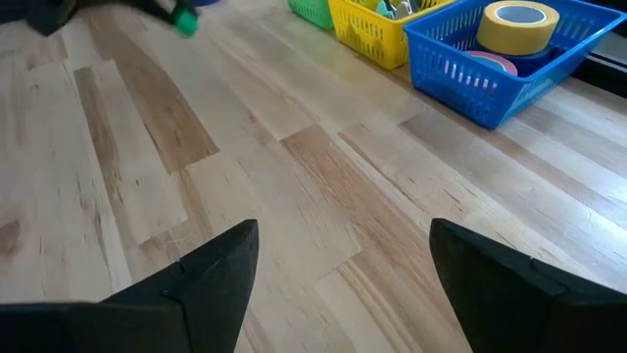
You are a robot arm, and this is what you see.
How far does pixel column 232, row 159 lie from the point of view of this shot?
approximately 25.3 centimetres

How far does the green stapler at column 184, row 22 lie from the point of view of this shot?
approximately 29.5 centimetres

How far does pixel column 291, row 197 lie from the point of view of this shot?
approximately 22.5 centimetres

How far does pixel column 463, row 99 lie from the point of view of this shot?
approximately 26.0 centimetres

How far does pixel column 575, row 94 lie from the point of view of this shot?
approximately 28.6 centimetres

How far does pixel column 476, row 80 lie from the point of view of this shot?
approximately 23.7 centimetres

